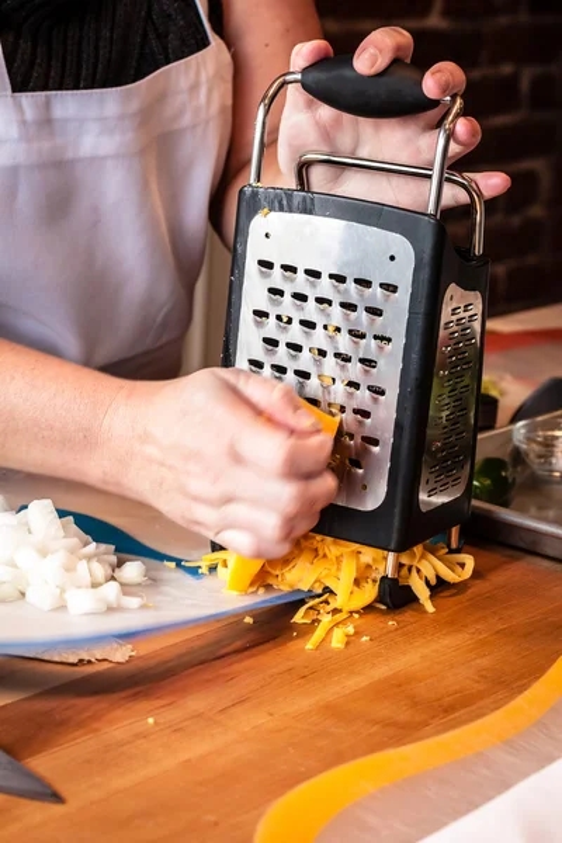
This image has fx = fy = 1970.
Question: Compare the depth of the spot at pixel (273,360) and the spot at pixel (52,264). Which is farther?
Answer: spot at pixel (52,264)

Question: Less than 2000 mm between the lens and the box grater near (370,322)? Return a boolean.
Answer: True

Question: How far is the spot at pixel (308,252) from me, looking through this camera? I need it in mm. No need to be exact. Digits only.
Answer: 985

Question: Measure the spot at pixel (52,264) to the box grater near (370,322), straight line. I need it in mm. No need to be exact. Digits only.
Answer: 276

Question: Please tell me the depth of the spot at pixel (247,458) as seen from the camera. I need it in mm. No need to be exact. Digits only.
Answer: 935

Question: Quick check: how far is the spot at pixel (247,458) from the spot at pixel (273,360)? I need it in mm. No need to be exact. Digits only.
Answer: 93

